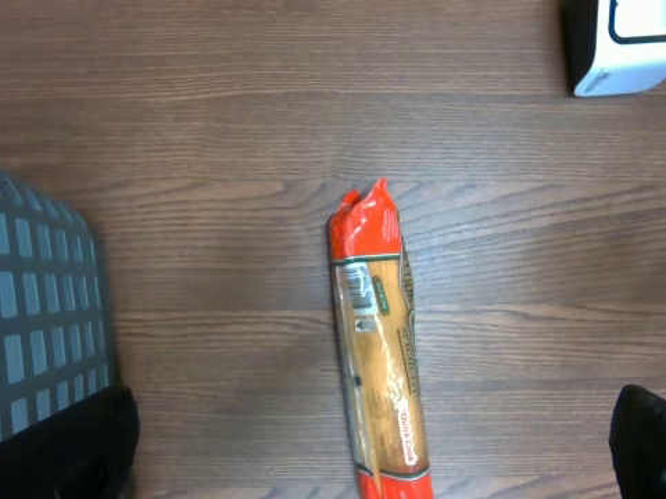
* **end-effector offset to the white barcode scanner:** right: 23.0 cm, up: 7.0 cm, forward: 36.9 cm
